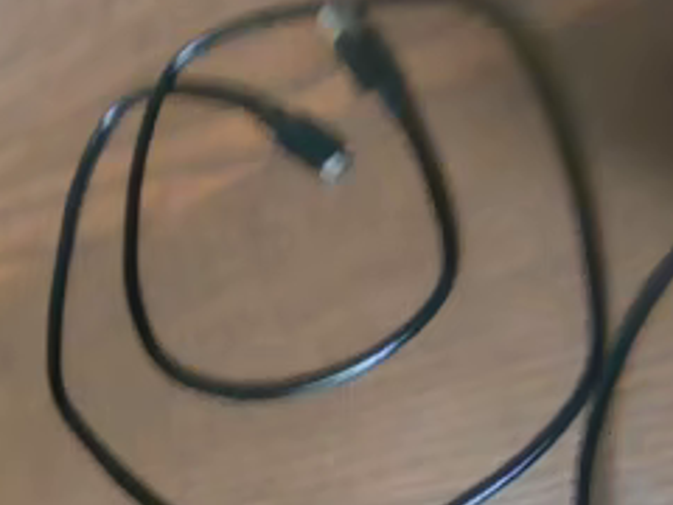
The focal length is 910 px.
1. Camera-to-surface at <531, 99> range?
0.279 m.
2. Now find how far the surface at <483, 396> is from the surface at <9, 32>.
0.256 m.
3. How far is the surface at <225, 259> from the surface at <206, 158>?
0.039 m.
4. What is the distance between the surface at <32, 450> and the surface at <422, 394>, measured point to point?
0.159 m.
